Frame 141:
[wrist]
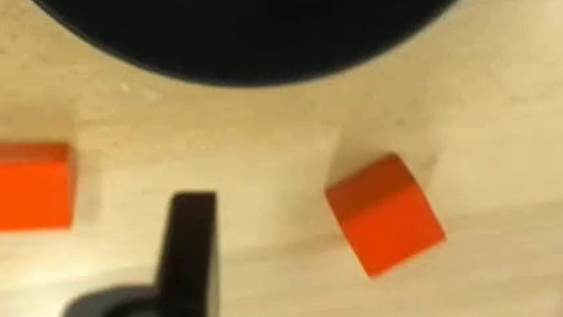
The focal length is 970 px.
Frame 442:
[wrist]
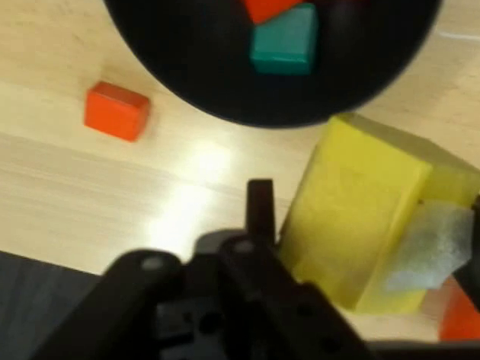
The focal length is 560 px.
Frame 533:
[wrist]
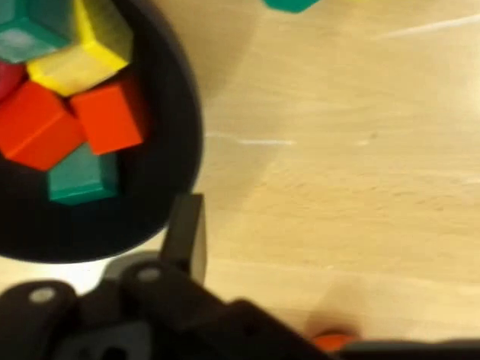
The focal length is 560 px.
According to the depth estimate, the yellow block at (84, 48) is 262 mm from the camera.
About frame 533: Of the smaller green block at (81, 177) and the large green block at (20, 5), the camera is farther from the smaller green block.
